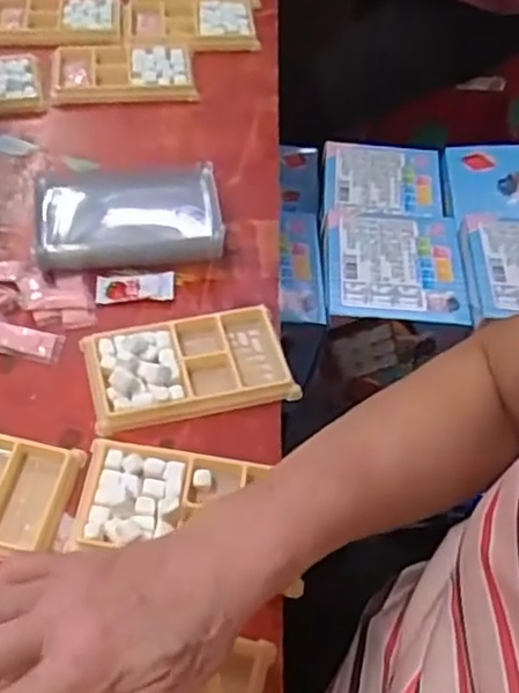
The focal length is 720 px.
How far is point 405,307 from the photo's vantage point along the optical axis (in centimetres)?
68.7

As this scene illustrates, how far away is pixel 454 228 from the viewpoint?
75.5 centimetres

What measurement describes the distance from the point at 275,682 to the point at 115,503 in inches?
5.28

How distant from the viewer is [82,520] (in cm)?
41.8

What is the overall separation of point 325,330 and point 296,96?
2.157ft

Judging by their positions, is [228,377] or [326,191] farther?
[326,191]

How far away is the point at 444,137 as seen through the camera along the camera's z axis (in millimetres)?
1526

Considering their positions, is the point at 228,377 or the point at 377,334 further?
the point at 377,334

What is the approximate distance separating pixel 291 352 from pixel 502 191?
1.055ft

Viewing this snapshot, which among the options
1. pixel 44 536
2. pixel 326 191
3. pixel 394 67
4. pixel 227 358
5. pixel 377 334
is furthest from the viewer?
pixel 394 67

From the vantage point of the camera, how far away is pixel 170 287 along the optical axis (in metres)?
0.538

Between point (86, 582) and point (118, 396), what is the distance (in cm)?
17.7

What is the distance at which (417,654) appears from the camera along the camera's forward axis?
0.341m

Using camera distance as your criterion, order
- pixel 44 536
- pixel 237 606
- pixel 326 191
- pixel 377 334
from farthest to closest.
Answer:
pixel 326 191 > pixel 377 334 > pixel 44 536 > pixel 237 606

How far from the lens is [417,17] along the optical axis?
3.475ft

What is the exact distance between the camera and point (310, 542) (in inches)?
13.30

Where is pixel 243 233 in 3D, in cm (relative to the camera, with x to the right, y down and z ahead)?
(-1.5, -9.1, 58.8)

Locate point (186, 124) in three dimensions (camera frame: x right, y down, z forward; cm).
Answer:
(-6.8, -20.1, 65.8)

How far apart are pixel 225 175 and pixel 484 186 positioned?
0.357 meters

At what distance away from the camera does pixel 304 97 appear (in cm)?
120.9

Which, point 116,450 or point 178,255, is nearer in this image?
point 116,450

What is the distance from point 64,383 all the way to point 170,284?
0.114m

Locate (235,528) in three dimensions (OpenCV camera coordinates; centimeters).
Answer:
(-1.2, 8.4, 32.9)
